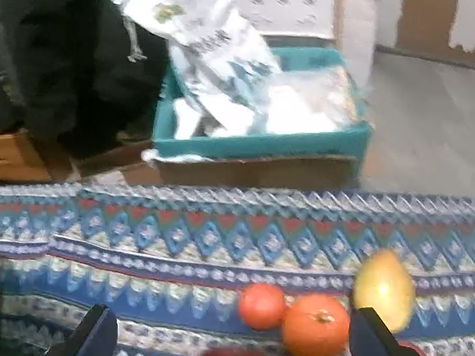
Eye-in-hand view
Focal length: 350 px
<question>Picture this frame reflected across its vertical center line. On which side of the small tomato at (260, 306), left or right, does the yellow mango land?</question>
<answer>left</answer>
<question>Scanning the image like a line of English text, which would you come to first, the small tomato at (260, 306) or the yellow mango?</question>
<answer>the small tomato</answer>
